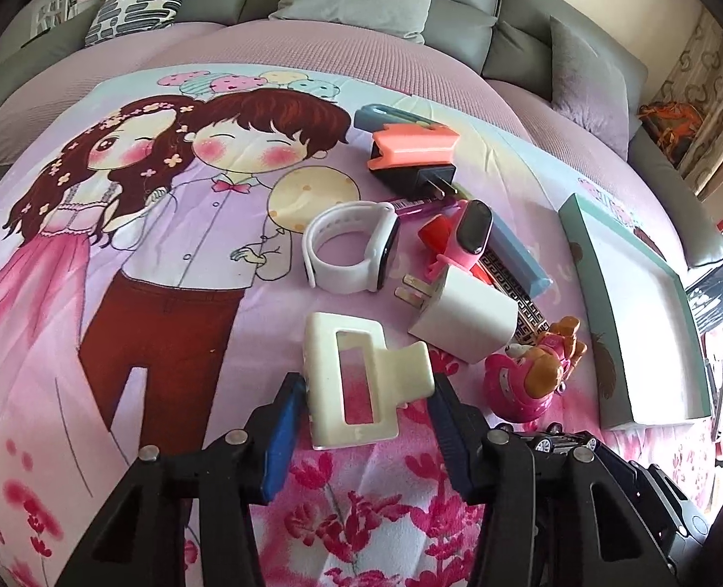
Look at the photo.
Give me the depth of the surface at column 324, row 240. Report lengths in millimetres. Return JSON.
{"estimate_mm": 173}
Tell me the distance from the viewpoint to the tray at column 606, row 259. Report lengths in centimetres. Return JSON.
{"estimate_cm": 26}
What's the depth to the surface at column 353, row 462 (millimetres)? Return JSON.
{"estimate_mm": 117}
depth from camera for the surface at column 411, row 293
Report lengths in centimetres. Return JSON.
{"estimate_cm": 15}
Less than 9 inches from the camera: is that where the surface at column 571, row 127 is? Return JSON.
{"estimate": false}
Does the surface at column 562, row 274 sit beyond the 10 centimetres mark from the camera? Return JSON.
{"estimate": true}
